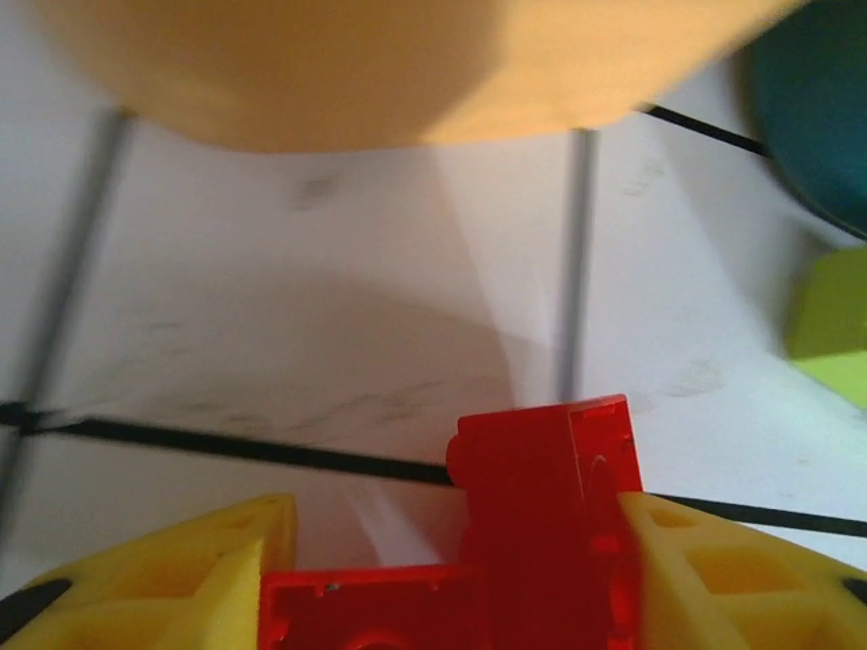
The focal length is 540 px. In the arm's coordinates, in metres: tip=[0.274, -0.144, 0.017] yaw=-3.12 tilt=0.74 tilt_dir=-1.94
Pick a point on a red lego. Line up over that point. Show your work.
Red lego: pixel (549, 515)
Going straight down, the gripper lands at: (420, 515)
Offset right in the image ≈ 0.013 m
Offset up in the image ≈ 0.003 m
Image right, in the arm's axes = (cos(yaw), sin(yaw)) = (cos(-3.12), sin(-3.12)) = (-1.000, -0.022)
Image up, in the arm's axes = (-sin(yaw), cos(yaw)) = (0.022, -1.000)
Move = offset right × image right + offset up × image up = 0.013 × (-1.000, -0.022) + 0.003 × (0.022, -1.000) = (-0.013, -0.003) m
Goal = tip + move = (0.274, -0.144) + (-0.013, -0.003) = (0.261, -0.147) m
Length of the move = √((-0.013)² + (-0.003)²) = 0.013 m
Lined up to begin with (within 0.02 m)? 0.013 < 0.02, so yes
